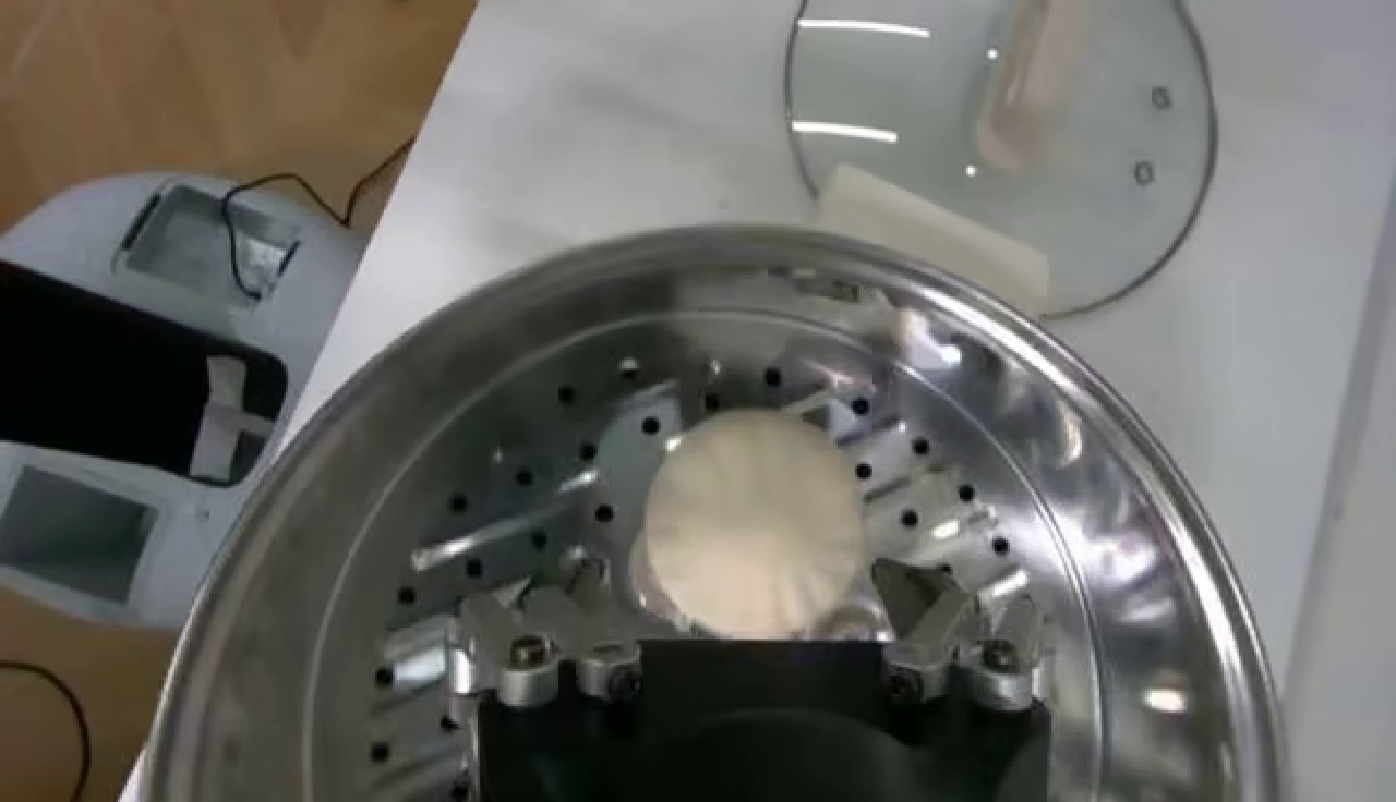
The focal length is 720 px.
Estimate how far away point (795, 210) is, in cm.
43.7
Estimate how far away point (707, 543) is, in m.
0.223
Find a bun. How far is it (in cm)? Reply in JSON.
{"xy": [755, 528], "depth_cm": 22.1}
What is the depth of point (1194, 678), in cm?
20.4
